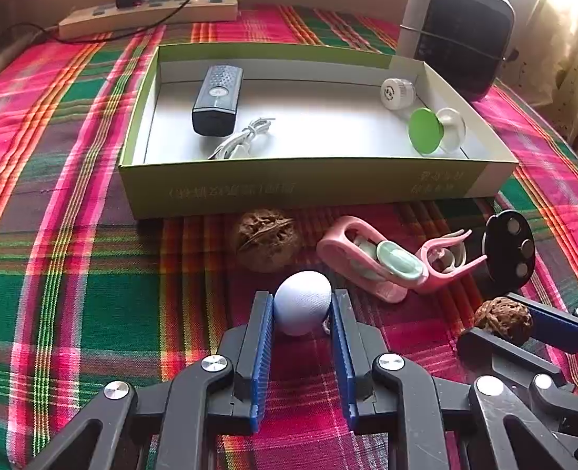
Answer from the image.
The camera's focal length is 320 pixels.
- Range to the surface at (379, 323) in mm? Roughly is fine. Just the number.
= 137
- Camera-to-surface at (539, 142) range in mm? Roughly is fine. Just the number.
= 291
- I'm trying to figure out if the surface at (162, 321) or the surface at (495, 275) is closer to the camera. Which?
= surface at (162, 321)
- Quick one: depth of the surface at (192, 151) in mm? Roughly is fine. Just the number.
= 185
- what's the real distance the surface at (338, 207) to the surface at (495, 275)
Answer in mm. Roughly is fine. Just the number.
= 98
